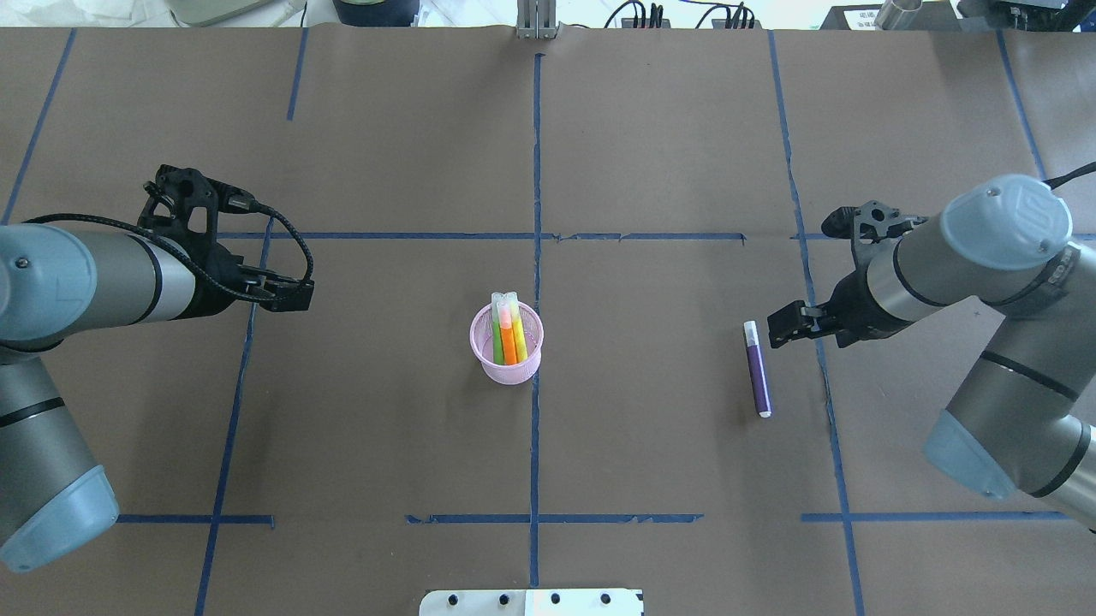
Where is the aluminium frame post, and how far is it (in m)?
(534, 19), 0.994 m
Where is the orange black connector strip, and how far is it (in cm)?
(645, 21), 112.5 cm
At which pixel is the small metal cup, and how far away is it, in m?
(894, 14), 1.074 m
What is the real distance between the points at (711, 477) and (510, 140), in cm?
58.7
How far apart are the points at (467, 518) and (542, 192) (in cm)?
48.3
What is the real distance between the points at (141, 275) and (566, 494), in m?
0.524
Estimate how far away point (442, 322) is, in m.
0.851
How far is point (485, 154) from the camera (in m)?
0.945
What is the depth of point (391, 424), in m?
0.796
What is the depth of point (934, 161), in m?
0.946
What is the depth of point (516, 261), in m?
0.887
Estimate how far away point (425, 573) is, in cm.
73.3
